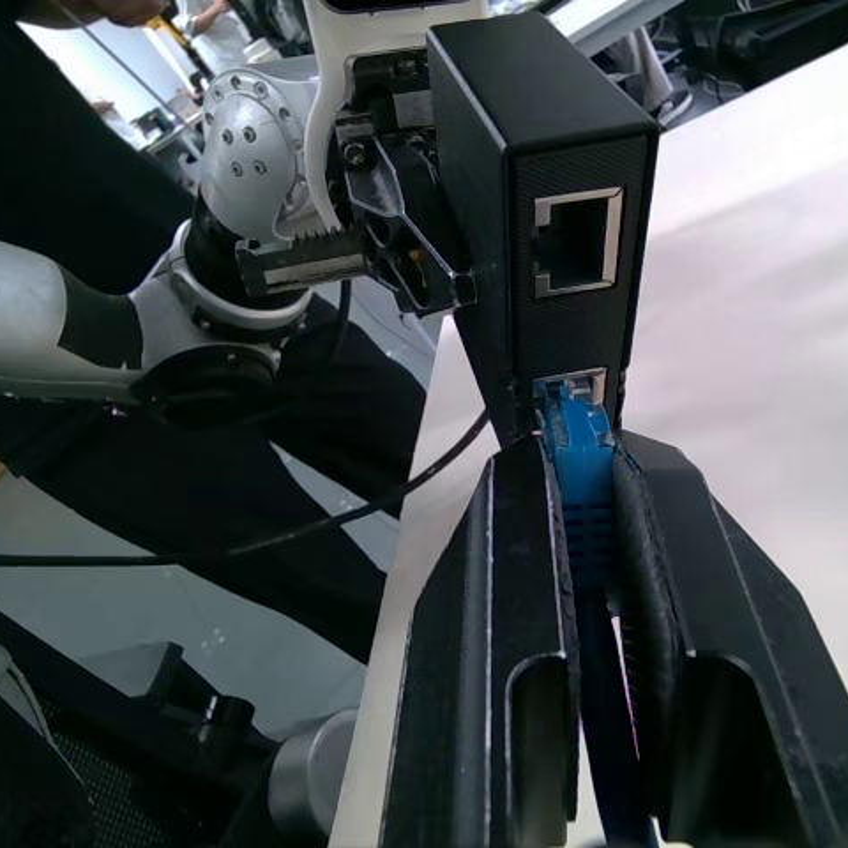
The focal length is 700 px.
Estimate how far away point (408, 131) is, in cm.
16.4
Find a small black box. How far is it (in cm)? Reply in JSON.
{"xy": [545, 145], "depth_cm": 8.1}
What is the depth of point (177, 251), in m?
0.315
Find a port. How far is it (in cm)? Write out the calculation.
Pixel: (575, 225)
Endpoints: (578, 193), (578, 290)
Apparent size = 290 - 193 = 97 px
Actual size ≈ 1.3 cm
Depth = focal length · actual size / apparent size = 700 · 1.3 / 97 = 9.4 cm
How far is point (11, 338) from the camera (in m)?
0.272
